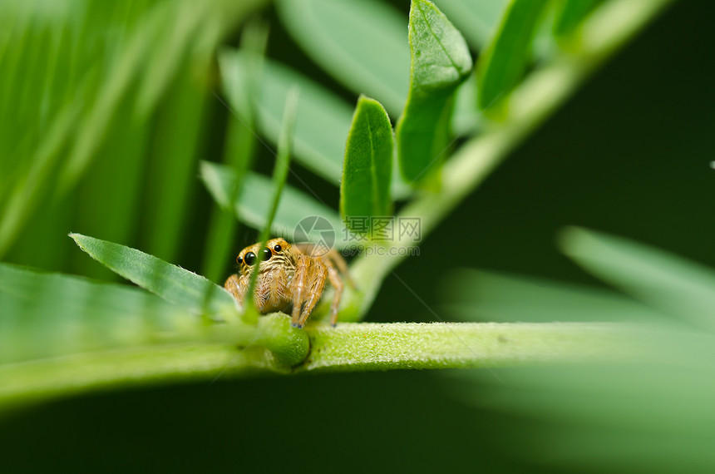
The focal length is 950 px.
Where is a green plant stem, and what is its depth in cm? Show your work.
Pixel: (461, 345)
Endpoints: (311, 348), (625, 340)
Apparent size = √((625 − 311)² + (348 − 340)²) = 314 px
Actual size ≈ 1.5 cm
Depth = focal length × actual size ÷ apparent size = 950 × 1.5 ÷ 314 = 4.5 cm
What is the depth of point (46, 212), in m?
0.053
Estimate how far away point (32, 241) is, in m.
0.053
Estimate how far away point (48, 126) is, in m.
0.052
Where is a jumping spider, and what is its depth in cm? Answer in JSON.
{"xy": [288, 278], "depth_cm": 5.6}
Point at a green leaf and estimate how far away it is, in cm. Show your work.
Pixel: (236, 155)
Endpoints: (214, 280), (258, 21)
Apparent size = √((258 − 214)² + (280 − 21)²) = 263 px
Actual size ≈ 1.3 cm
Depth = focal length × actual size ÷ apparent size = 950 × 1.3 ÷ 263 = 4.7 cm
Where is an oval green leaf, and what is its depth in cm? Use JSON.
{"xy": [367, 164], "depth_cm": 4.9}
